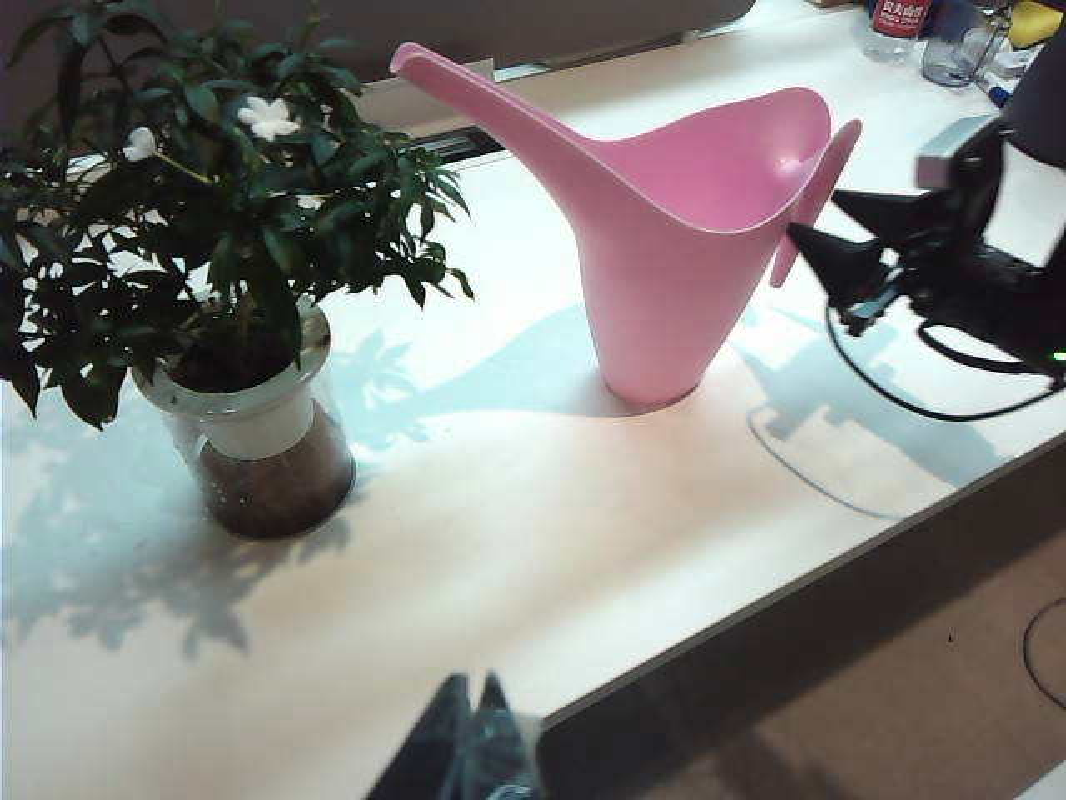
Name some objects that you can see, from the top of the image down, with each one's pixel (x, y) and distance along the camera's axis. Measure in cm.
clear glass mug: [966, 35], 96.9 cm
pink watering can: [675, 225], 43.5 cm

